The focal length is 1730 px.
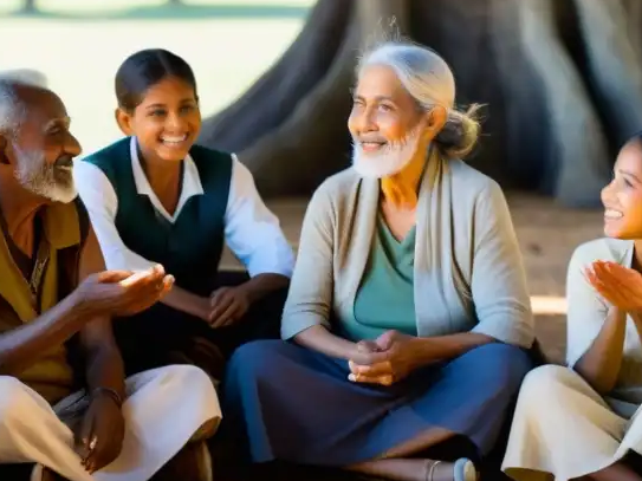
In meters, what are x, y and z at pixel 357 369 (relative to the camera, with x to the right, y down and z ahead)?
(0.10, 0.36, 4.85)

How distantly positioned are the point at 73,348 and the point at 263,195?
208 inches

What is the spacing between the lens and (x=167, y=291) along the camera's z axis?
480 cm

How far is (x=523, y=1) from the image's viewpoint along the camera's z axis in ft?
34.5

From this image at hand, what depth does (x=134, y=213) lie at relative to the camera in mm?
5410

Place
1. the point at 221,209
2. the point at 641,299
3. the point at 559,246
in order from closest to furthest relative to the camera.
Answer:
the point at 641,299
the point at 221,209
the point at 559,246

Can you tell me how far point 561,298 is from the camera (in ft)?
25.8

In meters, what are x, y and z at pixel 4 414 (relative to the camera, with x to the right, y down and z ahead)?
(-0.81, 0.44, 4.44)

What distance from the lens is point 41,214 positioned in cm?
481

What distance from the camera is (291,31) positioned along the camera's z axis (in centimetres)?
3154

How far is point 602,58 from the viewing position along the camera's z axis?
1046 cm

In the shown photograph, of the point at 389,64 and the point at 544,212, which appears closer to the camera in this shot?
the point at 389,64

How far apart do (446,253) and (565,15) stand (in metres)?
5.81

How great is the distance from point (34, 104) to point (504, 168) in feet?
21.8

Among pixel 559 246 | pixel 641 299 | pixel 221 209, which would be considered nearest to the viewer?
pixel 641 299

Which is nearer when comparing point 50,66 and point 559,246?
point 559,246

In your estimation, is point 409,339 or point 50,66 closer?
point 409,339

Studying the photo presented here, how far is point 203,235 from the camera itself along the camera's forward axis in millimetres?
5503

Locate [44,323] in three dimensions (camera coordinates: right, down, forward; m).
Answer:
(-0.72, 0.22, 4.54)

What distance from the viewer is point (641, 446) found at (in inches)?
178

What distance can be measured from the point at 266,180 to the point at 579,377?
18.6 feet

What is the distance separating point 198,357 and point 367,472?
74 centimetres

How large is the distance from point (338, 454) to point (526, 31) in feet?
19.3
